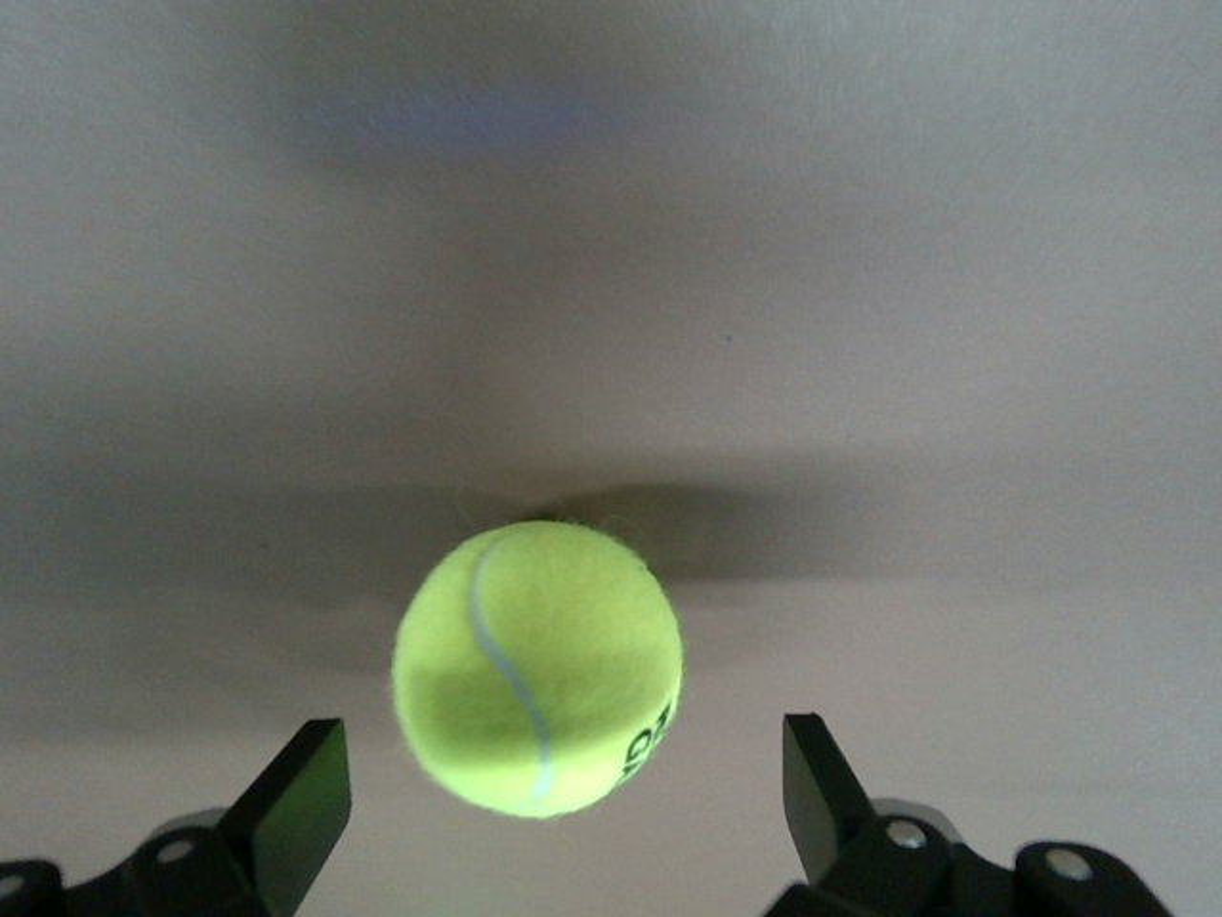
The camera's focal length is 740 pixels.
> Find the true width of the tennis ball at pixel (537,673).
Just about 66 mm.
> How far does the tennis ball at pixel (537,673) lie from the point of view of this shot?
The tennis ball at pixel (537,673) sits about 151 mm away.
